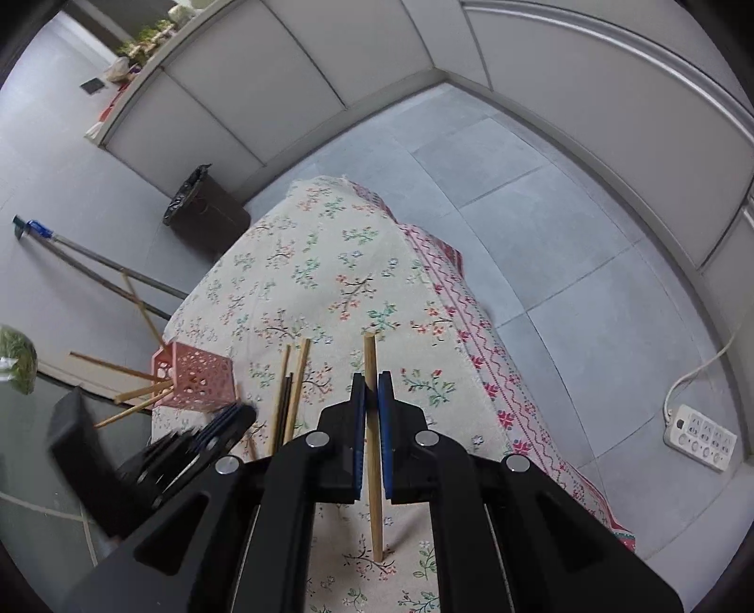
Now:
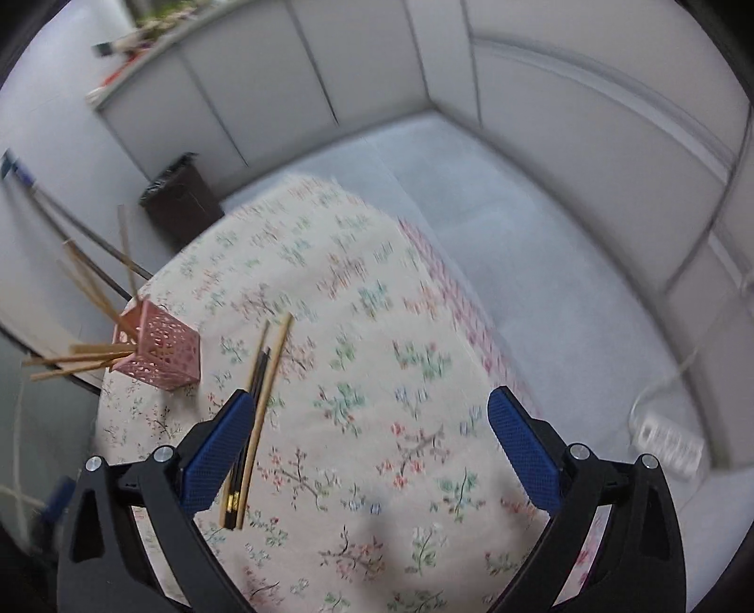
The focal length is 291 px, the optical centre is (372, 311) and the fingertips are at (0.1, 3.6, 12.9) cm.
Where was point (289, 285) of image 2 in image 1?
[304, 308]
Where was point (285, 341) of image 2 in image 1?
[305, 365]
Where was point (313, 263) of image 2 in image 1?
[323, 284]
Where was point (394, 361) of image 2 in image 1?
[402, 386]
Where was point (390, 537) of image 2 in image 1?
[400, 546]
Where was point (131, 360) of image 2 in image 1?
[171, 397]
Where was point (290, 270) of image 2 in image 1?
[303, 292]
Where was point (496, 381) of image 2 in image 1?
[502, 407]
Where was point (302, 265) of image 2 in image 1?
[314, 287]
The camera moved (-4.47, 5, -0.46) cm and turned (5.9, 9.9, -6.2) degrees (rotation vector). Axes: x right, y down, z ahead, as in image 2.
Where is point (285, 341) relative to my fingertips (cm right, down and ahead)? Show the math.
In image 1: (305, 365)
Lens distortion: small
With the camera's turn undone = (305, 365) rotated by (-5.9, -9.9, 6.2) degrees = (239, 390)
Disparity in y = 390 − 341 = 49 px
Pixels from centre = 390 − 311 = 79 px
Depth = (focal length × move down − pixels from centre × move ahead) ÷ disparity = (291 × 5 − 79 × (-0.46)) ÷ 49 = (1455 − (-36.34)) ÷ 49 = 1491.34 ÷ 49 = 30.4 cm
Right of the camera ≈ -9.3 cm
Down from the camera ≈ 3.2 cm
From the fingertips = (right, down, depth) − fingertips = (-9.3, 3.2, 30.4) − (0.1, 3.6, 12.9) = (-9.4, -0.4, 17.5) cm
Between the fingers? no
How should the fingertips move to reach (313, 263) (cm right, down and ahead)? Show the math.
In image 1: (323, 284)
Lens distortion: small
With the camera's turn undone = (323, 284) rotated by (-5.9, -9.9, 6.2) degrees = (271, 305)
Disparity in x = 271 − 313 = -42 px
Pixels from centre = 271 − 372 = -101 px
Depth = (focal length × move right − pixels from centre × move ahead) ÷ disparity = (291 × (-4.47) − (-101) × (-0.46)) ÷ (-42) = (-1300.77 − 46.46) ÷ (-42) = -1347.23 ÷ (-42) = 32.1 cm
Right of the camera = (x − centre x) × depth ÷ focal length = (313 − 372) × 32.1 ÷ 291 = -6.5 cm
Down from the camera = (y − centre y) × depth ÷ focal length = (263 − 311) × 32.1 ÷ 291 = -5.3 cm
From the fingertips = (right, down, depth) − fingertips = (-6.5, -5.3, 32.1) − (0.1, 3.6, 12.9) = (-6.6, -8.9, 19.2) cm
Between the fingers? no
